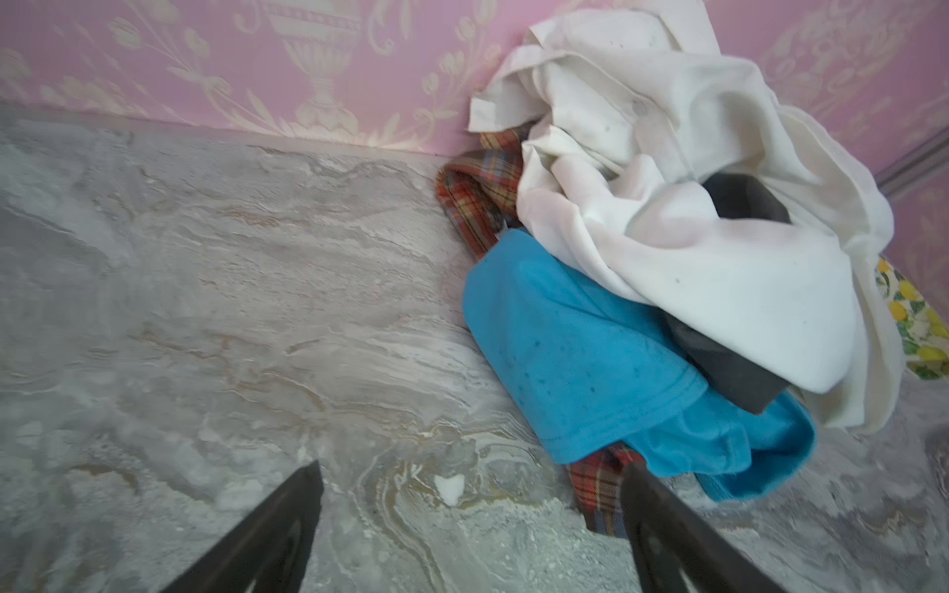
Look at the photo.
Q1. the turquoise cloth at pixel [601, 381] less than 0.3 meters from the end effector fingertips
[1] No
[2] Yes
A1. 2

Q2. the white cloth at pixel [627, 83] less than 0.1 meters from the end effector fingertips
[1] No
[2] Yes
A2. 1

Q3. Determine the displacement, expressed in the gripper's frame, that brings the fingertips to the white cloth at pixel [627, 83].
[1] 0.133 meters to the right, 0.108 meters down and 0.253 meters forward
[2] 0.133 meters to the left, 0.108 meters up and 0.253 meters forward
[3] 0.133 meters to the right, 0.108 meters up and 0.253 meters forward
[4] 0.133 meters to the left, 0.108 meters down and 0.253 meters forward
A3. 3

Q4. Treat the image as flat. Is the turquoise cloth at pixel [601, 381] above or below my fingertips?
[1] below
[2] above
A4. 2

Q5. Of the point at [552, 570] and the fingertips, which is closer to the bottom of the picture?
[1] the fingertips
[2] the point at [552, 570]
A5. 2

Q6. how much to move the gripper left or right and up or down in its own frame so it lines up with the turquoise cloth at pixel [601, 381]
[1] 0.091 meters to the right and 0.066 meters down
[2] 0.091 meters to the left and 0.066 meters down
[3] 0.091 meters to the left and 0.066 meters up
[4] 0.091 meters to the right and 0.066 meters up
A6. 1

